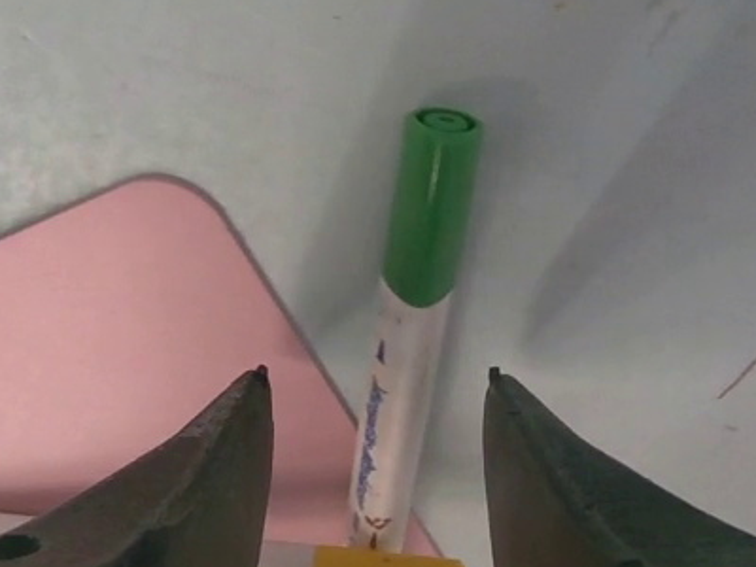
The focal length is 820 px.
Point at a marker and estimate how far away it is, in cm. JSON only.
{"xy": [429, 206], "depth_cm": 12.7}
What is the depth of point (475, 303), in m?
0.15
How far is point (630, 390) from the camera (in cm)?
15.7
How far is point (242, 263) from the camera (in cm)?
14.5
